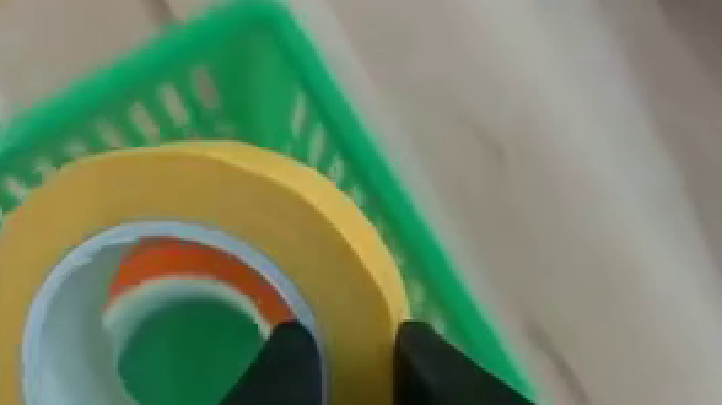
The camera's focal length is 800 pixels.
Checking: how far is the orange-red tape roll from my camera right now in cm? Answer in a sentence.
Judging by eye, the orange-red tape roll is 11.4 cm from the camera.
